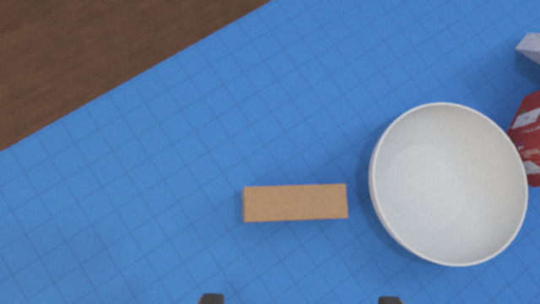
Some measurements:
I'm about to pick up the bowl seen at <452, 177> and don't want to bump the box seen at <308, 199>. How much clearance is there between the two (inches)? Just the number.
1.1
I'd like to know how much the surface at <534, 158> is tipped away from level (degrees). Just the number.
90
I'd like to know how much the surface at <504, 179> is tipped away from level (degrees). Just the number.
63
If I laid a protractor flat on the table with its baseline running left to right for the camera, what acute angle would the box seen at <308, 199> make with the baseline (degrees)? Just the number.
2
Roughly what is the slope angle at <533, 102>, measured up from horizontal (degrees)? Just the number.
90
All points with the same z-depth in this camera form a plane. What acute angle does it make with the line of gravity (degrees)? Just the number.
77
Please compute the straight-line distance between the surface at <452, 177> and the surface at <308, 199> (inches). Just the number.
8.0
